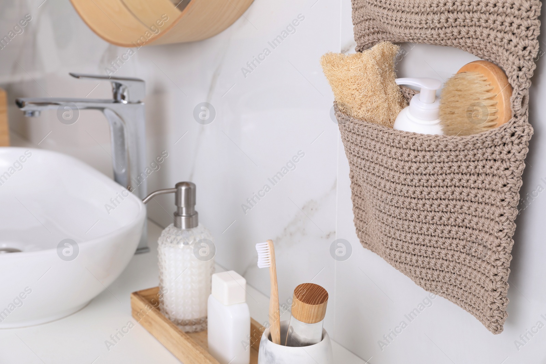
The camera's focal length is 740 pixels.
(1) How wide must the gripper open to fit around the wooden cap seen at (310,303)? I need it in centimetres. A rough figure will do. Don't use digits.
Solution: four centimetres
(2) how wide would u say the natural sponge seen at (366,83) is
I need it in centimetres. A rough figure will do. Don't use digits.
Solution: eight centimetres
(3) Is the glass soap dispenser's width under 10 centimetres?
Solution: yes
(4) real length of the glass soap dispenser? I need it in centimetres. A rough figure will do. Don't use digits.
Solution: twenty centimetres
(5) For this photo, is the natural sponge seen at (366,83) or the glass soap dispenser closer to the camera?
Solution: the natural sponge
